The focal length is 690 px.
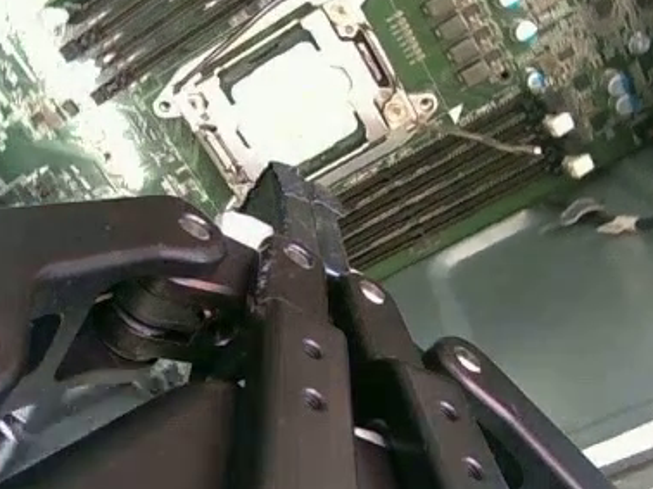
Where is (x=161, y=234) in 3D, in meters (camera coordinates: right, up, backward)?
(-0.025, 0.002, -0.104)

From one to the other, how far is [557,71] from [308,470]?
0.253m

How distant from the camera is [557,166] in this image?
0.296 meters

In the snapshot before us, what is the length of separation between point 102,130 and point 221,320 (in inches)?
7.97

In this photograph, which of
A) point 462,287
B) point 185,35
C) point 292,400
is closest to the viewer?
point 292,400

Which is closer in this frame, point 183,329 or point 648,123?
point 183,329

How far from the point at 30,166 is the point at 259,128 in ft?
0.346

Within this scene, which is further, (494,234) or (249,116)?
(494,234)

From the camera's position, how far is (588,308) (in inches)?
9.66

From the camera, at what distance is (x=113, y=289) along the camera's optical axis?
10.3cm

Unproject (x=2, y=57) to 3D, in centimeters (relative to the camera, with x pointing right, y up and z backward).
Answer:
(-13.6, 7.9, -27.3)

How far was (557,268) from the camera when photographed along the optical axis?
0.274m

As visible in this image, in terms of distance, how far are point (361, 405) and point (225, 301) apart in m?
0.027

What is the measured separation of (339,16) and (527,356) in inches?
5.67

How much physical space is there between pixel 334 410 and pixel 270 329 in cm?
1.5

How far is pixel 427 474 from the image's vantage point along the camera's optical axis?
0.083 meters

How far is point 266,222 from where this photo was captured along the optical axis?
14.5 cm

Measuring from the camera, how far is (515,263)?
0.290m

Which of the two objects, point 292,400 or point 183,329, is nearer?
point 292,400

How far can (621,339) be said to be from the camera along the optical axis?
22.4cm

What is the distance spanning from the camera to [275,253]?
0.119 metres

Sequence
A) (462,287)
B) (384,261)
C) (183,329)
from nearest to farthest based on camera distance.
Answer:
(183,329), (462,287), (384,261)

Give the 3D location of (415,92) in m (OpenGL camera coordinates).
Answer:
(0.036, 0.062, -0.288)
